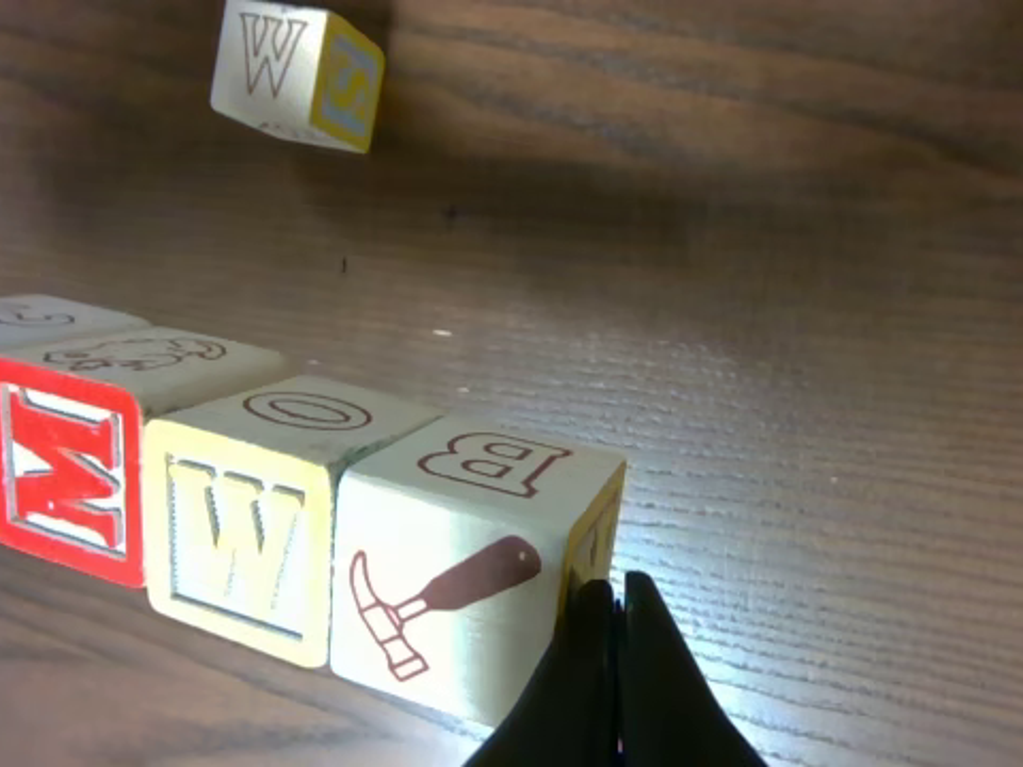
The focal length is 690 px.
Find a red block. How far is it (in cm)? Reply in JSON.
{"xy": [60, 418], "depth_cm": 9.8}
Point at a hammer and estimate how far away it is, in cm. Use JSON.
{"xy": [501, 565], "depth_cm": 7.9}
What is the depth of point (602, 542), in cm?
9.7
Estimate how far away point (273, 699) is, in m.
0.22
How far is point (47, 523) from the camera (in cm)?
10.1
